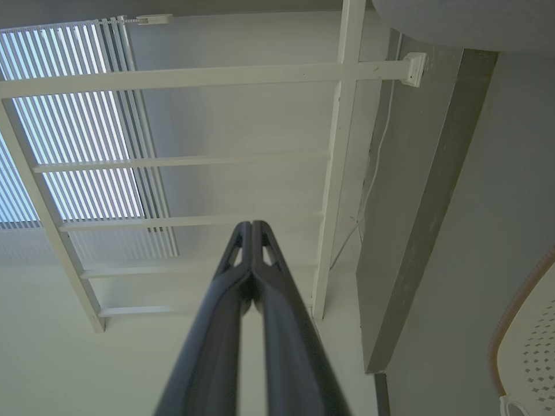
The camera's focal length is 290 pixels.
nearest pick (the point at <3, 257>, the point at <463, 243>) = the point at <463, 243>
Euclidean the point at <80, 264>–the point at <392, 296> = 106.7cm
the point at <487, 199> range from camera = 59.5cm
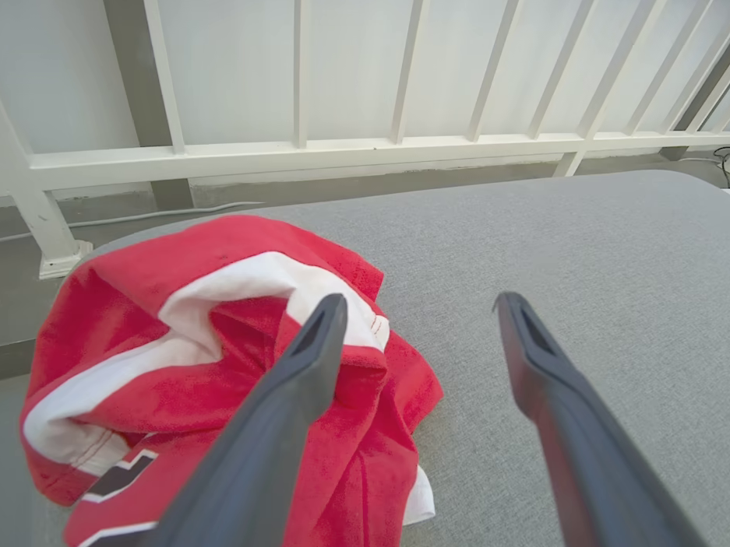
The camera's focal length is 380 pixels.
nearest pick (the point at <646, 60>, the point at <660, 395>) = the point at <660, 395>
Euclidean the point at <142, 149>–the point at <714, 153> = 197.0cm
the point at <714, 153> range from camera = 139.3cm
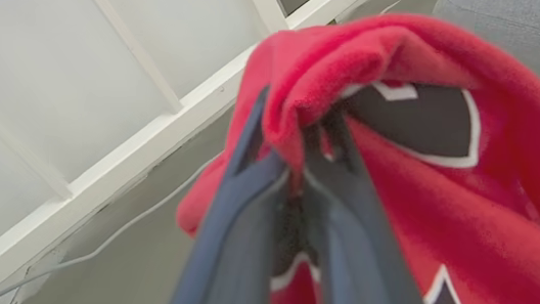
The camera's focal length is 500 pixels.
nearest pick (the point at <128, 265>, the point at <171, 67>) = the point at <128, 265>
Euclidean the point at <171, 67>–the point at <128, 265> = 38.4cm
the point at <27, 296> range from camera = 92.8cm
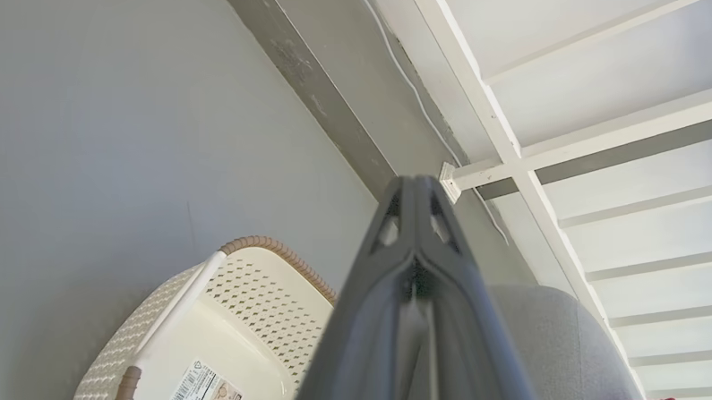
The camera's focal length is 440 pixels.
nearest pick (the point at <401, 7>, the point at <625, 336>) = the point at <401, 7>
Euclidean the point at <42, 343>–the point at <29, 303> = 3.7cm
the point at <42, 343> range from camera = 41.7cm
